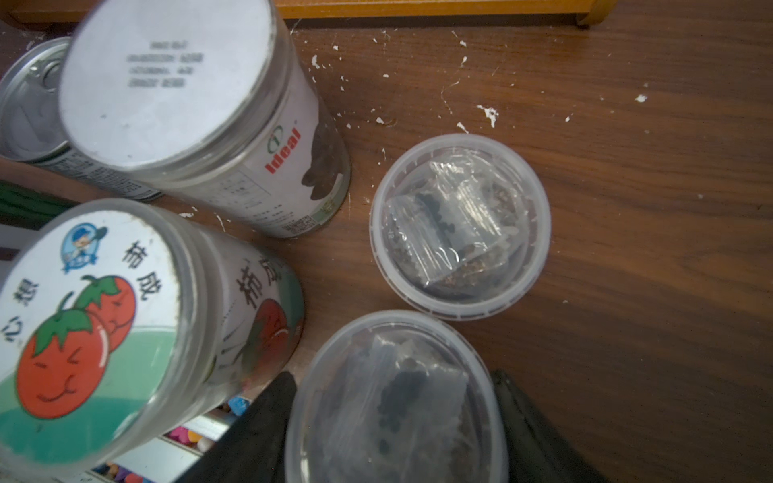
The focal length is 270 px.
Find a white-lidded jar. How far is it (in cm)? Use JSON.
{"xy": [154, 314], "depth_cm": 8.8}
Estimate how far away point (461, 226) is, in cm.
10.9
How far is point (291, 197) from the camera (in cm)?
13.4
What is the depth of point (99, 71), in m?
0.10
